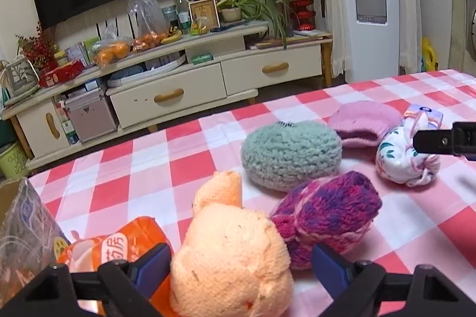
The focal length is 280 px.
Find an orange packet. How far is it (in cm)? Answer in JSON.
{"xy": [112, 249], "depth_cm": 14.4}
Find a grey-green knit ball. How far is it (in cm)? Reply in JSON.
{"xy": [291, 157], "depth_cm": 24.2}
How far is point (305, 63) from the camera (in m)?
1.306
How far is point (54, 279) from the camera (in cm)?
7.4
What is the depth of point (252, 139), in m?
0.268
